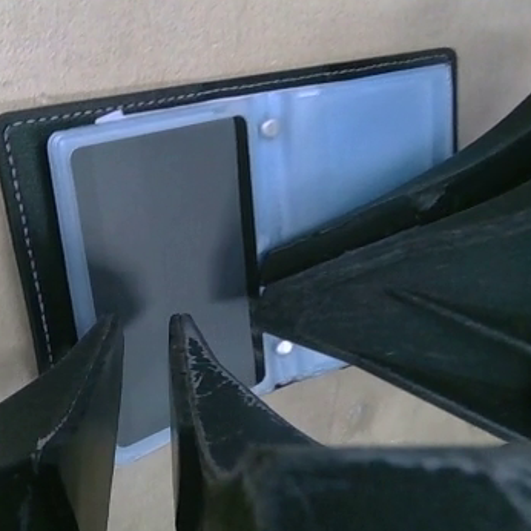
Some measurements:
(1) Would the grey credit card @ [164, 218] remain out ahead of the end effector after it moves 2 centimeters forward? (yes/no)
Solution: yes
